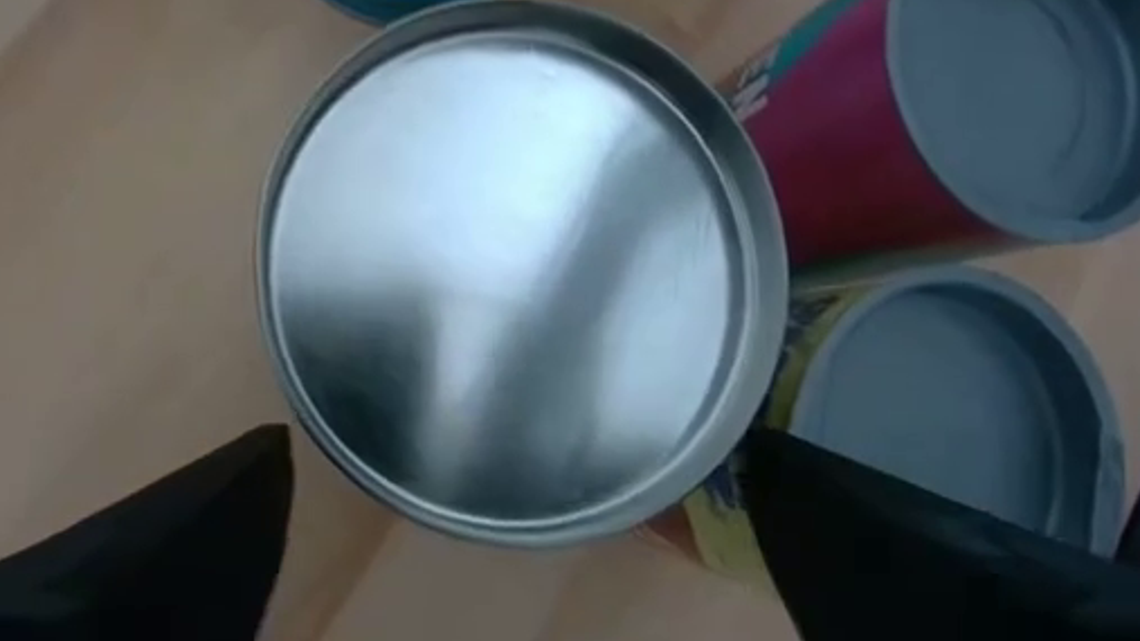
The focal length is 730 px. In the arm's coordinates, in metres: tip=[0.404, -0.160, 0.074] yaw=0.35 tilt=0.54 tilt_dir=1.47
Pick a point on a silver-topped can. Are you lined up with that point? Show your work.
Silver-topped can: pixel (525, 298)
Going straight down, the gripper lands at: (531, 464)
Error right in the picture: about -0.003 m
Error up in the picture: about 0.024 m
Picture right, in the arm's axes = (cos(yaw), sin(yaw)) = (cos(0.35), sin(0.35)) = (0.939, 0.343)
Picture up, in the arm's axes = (-sin(yaw), cos(yaw)) = (-0.343, 0.939)
Move = error right * picture right + error up * picture up = -0.003 * (0.939, 0.343) + 0.024 * (-0.343, 0.939) = (-0.011, 0.022) m
Target = tip + move = (0.404, -0.160) + (-0.011, 0.022) = (0.393, -0.138) m
Length of the move = sqrt((-0.011)^2 + 0.022^2) = 0.025 m
Lined up (within 0.02 m)? 0.025 >= 0.02, so no
